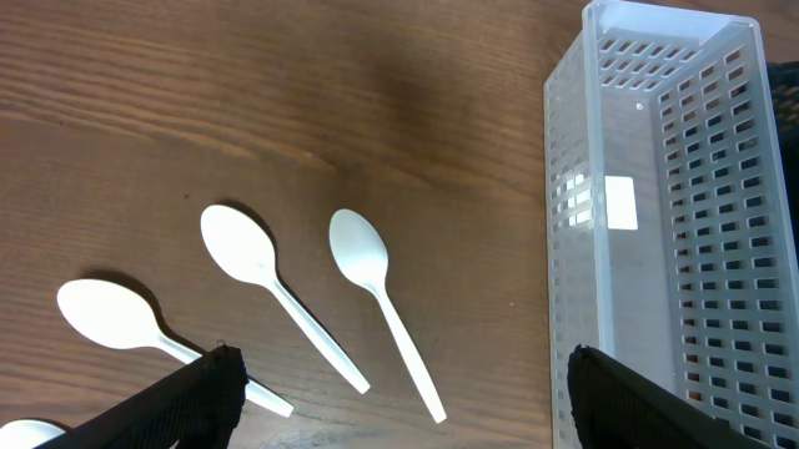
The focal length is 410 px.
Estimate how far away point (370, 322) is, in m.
0.30
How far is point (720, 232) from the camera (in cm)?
29.0
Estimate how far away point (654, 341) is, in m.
0.32
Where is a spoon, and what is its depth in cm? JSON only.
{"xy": [356, 243], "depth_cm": 30.2}
